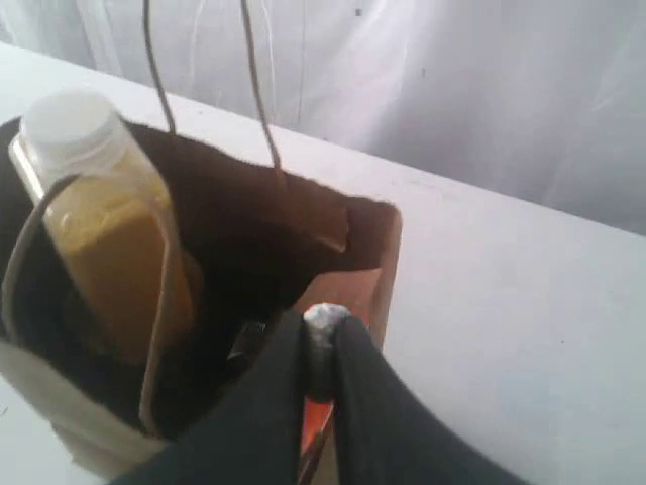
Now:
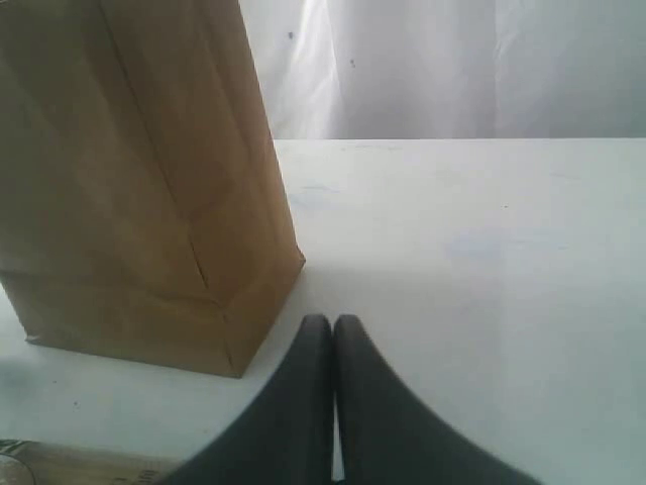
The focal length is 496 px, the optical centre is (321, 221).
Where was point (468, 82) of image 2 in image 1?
[546, 127]
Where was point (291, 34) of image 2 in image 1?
[358, 12]
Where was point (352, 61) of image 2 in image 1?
[423, 66]
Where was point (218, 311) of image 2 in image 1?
out of view
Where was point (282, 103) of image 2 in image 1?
[328, 80]
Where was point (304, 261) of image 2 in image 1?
hidden
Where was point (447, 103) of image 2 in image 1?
[515, 139]
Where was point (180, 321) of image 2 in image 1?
out of view
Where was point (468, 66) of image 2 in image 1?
[552, 113]
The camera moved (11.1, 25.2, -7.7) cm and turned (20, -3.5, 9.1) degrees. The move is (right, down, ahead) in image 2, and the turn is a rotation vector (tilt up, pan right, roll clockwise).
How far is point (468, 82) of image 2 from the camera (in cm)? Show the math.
In image 1: (546, 127)
Lens distortion: small
Corrected for the turn = (546, 127) rotated by (-20, 3.5, -9.1) degrees = (575, 264)
Parallax in y = 264 - 82 = 182 px
Pixels from centre = 264 - 221 = 43 px
Depth = (focal length * move down - pixels from centre * move ahead) / parallax = (496 * 25.2 - 43 * (-7.7)) / 182 = (12499.2 - (-331.1)) / 182 = 12830.3 / 182 = 70.5 cm
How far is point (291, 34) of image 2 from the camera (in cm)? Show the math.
In image 1: (358, 12)
Lens distortion: small
Corrected for the turn = (358, 12) rotated by (-20, 3.5, -9.1) degrees = (367, 190)
Parallax in y = 190 - 34 = 156 px
Pixels from centre = 190 - 221 = -31 px
Depth = (focal length * move down - pixels from centre * move ahead) / parallax = (496 * 25.2 - (-31) * (-7.7)) / 156 = (12499.2 - 238.7) / 156 = 12260.5 / 156 = 78.6 cm
